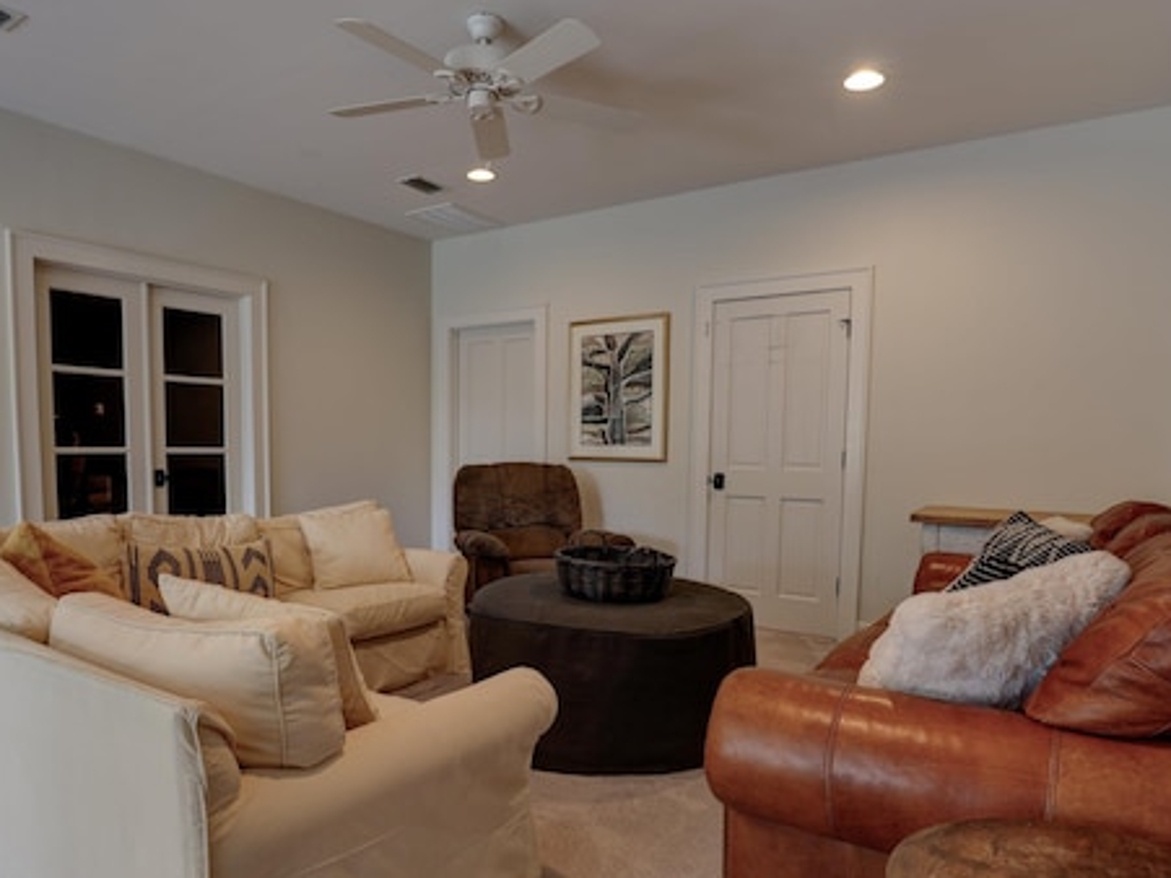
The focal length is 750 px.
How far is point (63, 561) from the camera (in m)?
2.068
